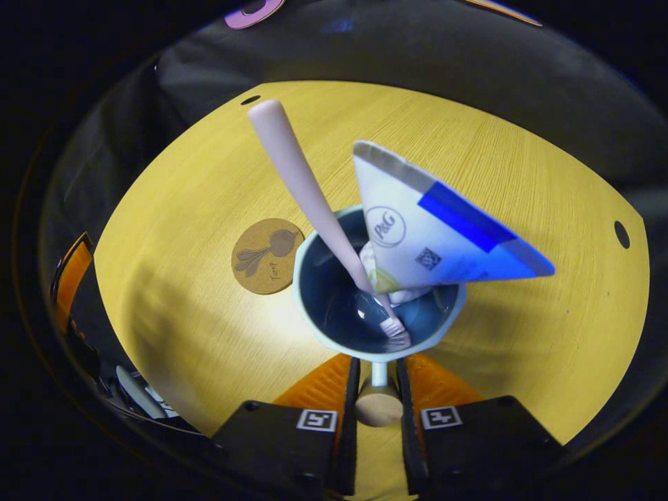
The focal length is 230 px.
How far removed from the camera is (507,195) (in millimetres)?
189

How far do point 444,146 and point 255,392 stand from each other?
38.0cm

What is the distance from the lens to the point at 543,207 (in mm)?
173

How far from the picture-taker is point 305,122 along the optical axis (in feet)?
0.99

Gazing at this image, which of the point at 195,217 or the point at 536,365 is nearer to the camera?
the point at 536,365

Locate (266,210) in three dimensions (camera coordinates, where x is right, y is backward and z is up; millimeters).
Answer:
(-76, -239, 50)

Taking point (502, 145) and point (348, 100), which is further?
point (348, 100)

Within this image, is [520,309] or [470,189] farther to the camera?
[470,189]

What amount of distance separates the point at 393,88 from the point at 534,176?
1.069 feet

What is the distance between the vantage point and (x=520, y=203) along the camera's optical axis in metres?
0.18

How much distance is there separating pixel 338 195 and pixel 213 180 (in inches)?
8.26

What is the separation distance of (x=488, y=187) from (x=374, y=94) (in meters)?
0.30

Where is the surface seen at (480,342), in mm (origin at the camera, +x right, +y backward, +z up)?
(118, -142, -88)

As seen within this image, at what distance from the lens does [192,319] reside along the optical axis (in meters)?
0.21

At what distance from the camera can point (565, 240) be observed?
150 millimetres

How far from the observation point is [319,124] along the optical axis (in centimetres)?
29.3

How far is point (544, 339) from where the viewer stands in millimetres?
121

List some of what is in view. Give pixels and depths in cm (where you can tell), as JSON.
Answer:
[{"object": "pale blue cup", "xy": [312, 316]}, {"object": "pink toothbrush", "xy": [299, 181]}, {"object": "white toothpaste tube", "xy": [432, 236]}, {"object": "round cork coaster", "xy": [264, 255], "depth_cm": 21.2}]
